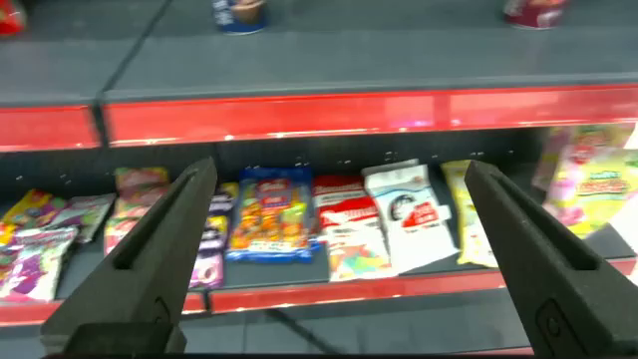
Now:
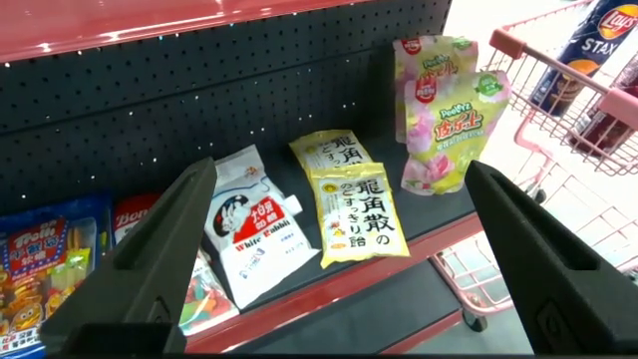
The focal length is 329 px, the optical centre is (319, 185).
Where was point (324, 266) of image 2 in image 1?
[460, 263]
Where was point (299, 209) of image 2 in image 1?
[449, 217]
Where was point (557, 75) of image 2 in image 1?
out of view
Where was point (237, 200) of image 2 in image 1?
[406, 198]
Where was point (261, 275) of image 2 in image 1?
[416, 255]
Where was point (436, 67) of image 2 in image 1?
[589, 133]
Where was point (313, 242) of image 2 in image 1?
[456, 243]
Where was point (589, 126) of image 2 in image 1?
out of view
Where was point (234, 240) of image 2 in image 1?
[402, 226]
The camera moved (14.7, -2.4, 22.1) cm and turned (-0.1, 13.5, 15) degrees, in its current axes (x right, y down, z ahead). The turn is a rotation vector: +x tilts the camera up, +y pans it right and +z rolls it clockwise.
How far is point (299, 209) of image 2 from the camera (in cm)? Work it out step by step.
In image 1: (449, 217)
Lens distortion: small
With the camera's turn undone = (449, 217) rotated by (0.1, -13.5, -15) degrees = (370, 192)
Disparity in x = 370 − 299 = 71 px
Pixels from centre = 370 − 319 = 51 px
Depth = (focal length × move right − pixels from centre × move ahead) / disparity = (329 × 14.7 − 51 × 22.1) / 71 = (4836.3 − 1127.1) / 71 = 3709.2 / 71 = 52.2 cm
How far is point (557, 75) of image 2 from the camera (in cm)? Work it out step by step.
In image 1: out of view, so can't triangulate
Depth ≈ 53.8 cm
